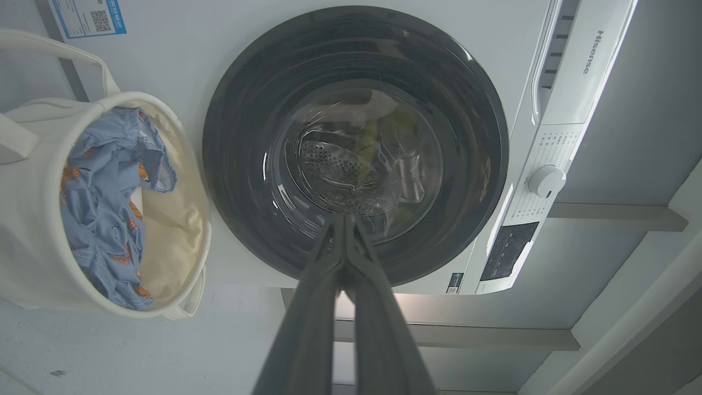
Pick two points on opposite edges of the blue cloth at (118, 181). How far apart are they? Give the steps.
Actual size ≈ 22.7 cm
Edge pixels: (97, 290), (132, 109)
Size in the image = √((132 - 97)² + (290 - 109)²) = 184 px
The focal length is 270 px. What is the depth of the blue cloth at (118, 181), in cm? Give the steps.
Distance from the camera = focal length × actual size / size in the image = 270 × 22.7 / 184 = 33.3 cm
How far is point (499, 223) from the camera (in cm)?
49.4
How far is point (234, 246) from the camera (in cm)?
57.4
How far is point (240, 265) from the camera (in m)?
0.61
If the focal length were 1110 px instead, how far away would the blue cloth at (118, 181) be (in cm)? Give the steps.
Distance from the camera = focal length × actual size / size in the image = 1110 × 22.7 / 184 = 136.9 cm
